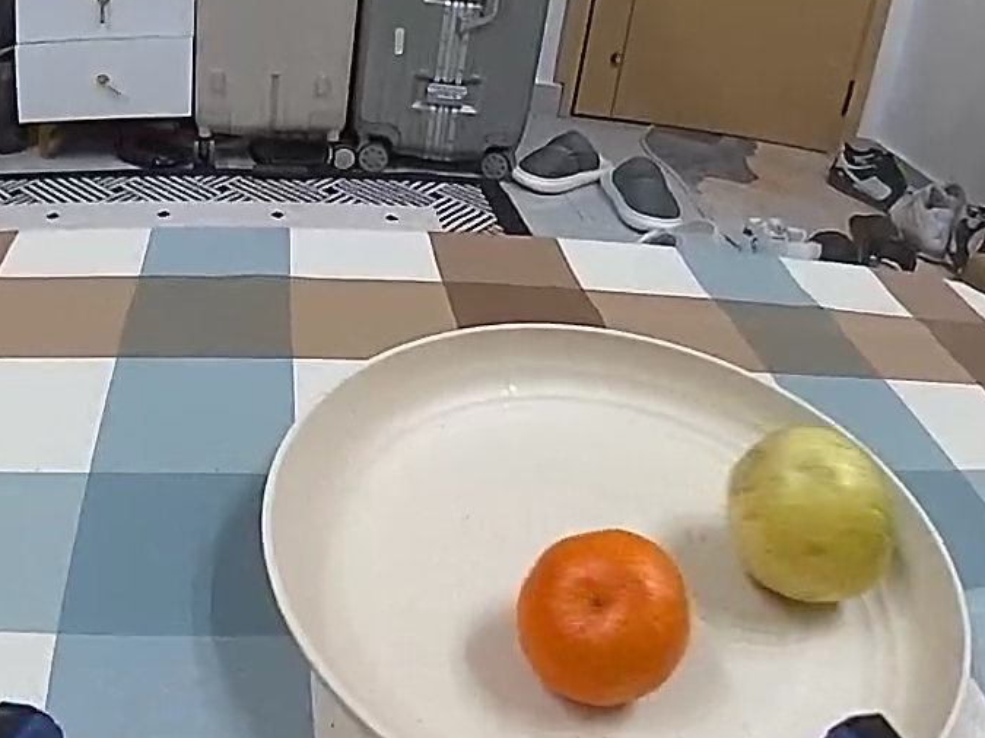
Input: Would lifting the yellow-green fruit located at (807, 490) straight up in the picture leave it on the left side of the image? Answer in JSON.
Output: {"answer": "no"}
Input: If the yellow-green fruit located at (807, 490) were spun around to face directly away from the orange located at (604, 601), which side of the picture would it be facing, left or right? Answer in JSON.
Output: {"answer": "right"}
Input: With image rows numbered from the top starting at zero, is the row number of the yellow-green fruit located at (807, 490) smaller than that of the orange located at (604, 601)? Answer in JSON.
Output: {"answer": "yes"}
